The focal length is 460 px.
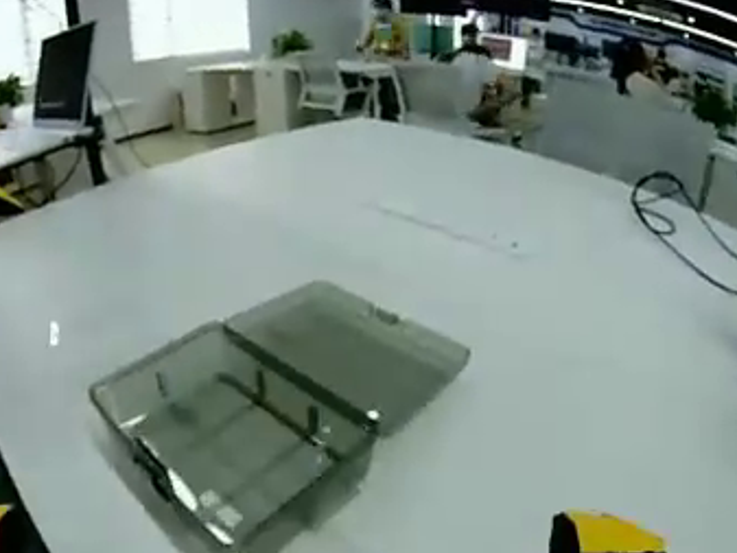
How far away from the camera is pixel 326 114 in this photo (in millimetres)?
3746

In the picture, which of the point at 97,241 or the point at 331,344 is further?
the point at 97,241

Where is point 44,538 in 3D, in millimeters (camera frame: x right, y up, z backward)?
(-195, -163, -200)

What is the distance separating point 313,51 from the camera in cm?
389.4

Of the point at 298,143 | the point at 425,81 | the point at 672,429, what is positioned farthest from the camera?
the point at 425,81

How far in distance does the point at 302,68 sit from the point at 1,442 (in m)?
3.805

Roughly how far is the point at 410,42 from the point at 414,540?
4375 millimetres

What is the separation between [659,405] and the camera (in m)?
0.344

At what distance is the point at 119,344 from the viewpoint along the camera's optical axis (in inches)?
14.88

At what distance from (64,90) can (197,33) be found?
14.971 ft

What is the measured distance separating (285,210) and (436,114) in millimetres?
1815

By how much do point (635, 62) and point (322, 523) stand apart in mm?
2297

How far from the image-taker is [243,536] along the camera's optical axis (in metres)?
0.187

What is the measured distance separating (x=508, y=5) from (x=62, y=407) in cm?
295.7

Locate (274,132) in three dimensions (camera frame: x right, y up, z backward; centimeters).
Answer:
(-79.8, 129.3, -391.1)

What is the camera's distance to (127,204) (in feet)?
2.310

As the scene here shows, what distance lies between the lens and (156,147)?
4082mm

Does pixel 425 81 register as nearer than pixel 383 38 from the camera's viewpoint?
Yes

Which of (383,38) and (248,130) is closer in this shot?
(383,38)

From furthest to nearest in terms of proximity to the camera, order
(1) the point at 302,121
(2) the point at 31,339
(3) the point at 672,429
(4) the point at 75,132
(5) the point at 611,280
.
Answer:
1. (1) the point at 302,121
2. (4) the point at 75,132
3. (5) the point at 611,280
4. (2) the point at 31,339
5. (3) the point at 672,429

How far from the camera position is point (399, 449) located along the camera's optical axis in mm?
303

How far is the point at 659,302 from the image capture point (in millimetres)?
500

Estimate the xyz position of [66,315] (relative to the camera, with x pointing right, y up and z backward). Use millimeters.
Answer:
(-315, -38, -411)
